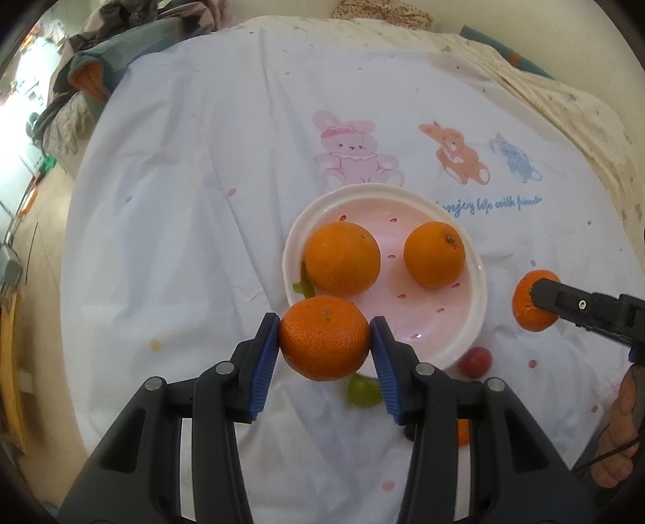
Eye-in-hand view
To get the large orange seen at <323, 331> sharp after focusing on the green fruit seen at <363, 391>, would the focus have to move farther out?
no
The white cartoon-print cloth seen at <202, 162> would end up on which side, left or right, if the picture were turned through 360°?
left
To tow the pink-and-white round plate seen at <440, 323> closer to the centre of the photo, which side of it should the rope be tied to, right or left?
left
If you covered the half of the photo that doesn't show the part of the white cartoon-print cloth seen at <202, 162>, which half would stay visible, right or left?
left
